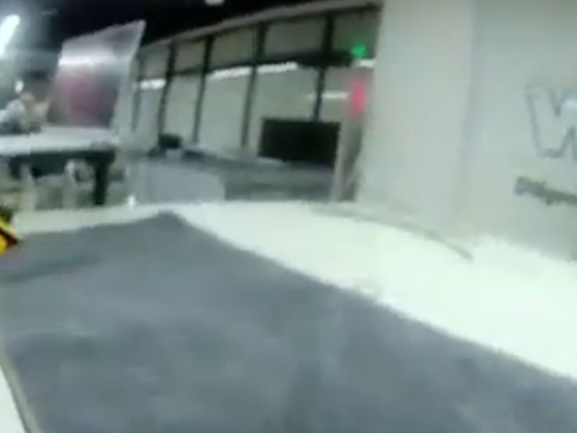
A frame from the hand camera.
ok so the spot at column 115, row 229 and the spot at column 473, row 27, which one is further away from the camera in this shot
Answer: the spot at column 473, row 27
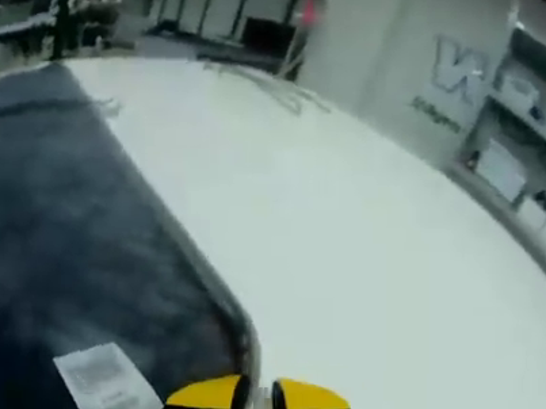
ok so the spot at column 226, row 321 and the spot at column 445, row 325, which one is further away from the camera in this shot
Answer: the spot at column 445, row 325
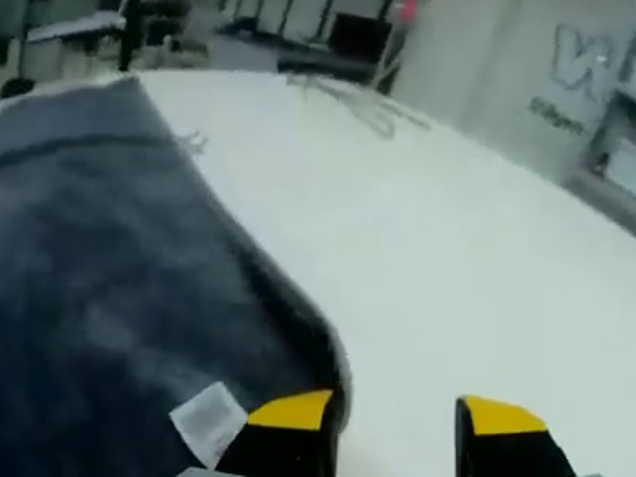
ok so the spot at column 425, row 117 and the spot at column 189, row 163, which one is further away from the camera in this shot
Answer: the spot at column 425, row 117
